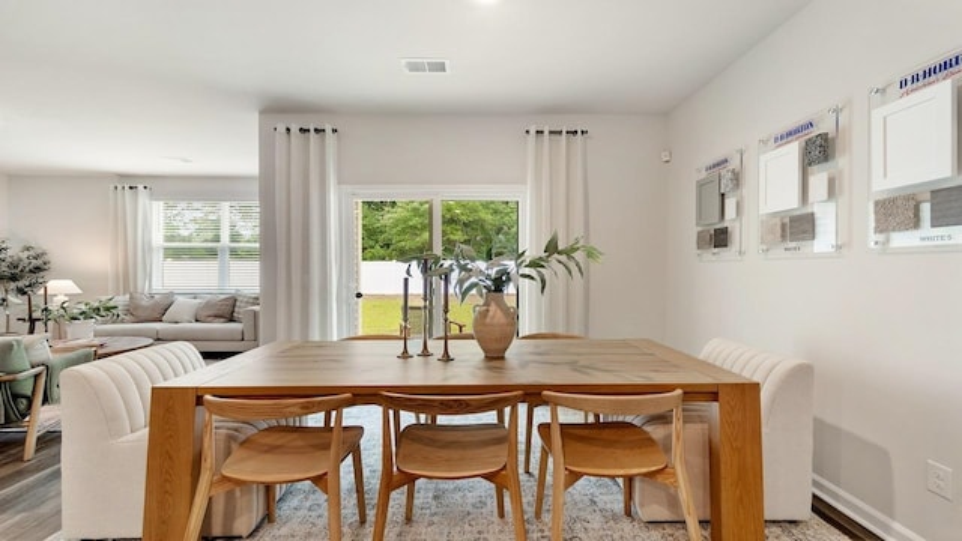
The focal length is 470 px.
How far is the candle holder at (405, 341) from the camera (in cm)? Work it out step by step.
Endpoints: (407, 318), (403, 359)
Actual size: about 20.0 cm
Size in pixels = sqrt((407 - 403)^2 + (359 - 318)^2) = 41 px
Distance from the camera = focal length * actual size / size in pixels = 470 * 20.0 / 41 = 229.3 cm
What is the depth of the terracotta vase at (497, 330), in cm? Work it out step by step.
Endpoints: (493, 292), (493, 359)
Actual size: about 31.3 cm
Size in pixels = 359 - 292 = 67 px
Distance from the camera = focal length * actual size / size in pixels = 470 * 31.3 / 67 = 219.6 cm
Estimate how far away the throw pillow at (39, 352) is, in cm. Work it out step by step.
Endpoints: (33, 334), (42, 364)
Actual size: about 19.9 cm
Size in pixels = sqrt((42 - 33)^2 + (364 - 334)^2) = 31 px
Distance from the camera = focal length * actual size / size in pixels = 470 * 19.9 / 31 = 301.7 cm
